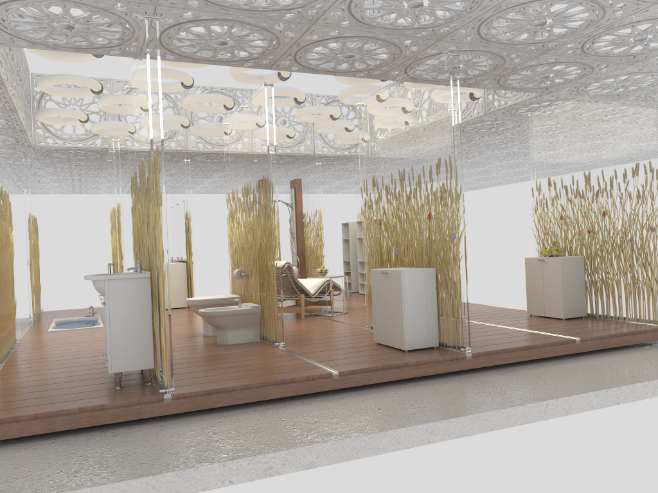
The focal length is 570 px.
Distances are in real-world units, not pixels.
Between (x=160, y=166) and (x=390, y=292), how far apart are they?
2373mm

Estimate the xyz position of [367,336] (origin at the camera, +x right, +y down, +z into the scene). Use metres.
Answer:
(0.41, 0.95, 6.02)

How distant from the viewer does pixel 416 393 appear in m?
4.28

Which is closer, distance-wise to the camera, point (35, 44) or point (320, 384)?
point (320, 384)

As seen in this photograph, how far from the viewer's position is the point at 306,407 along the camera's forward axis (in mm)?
4027

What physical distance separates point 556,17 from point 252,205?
338 cm

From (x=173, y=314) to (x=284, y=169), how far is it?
5.13 meters

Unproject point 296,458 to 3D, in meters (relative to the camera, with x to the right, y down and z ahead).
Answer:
(-0.18, 1.19, 3.20)

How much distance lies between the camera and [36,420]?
11.5 ft

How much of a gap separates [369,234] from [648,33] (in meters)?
3.28

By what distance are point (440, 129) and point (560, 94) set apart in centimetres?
312

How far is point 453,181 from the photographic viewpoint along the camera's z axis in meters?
4.90

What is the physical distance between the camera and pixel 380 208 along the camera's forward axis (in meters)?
6.11

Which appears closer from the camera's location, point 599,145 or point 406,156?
point 406,156

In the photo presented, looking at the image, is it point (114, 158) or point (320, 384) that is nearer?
point (320, 384)

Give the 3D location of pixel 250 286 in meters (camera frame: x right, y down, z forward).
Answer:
(-0.88, 0.45, 6.34)

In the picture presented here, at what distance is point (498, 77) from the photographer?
21.0 feet

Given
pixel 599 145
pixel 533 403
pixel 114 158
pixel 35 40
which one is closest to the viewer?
pixel 533 403

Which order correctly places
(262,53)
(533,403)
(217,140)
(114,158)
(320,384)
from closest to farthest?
(533,403) → (320,384) → (262,53) → (114,158) → (217,140)

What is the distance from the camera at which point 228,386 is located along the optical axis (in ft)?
13.3

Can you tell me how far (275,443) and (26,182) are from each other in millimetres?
7719

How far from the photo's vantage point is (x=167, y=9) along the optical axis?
14.0 ft

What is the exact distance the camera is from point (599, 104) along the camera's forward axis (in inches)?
255
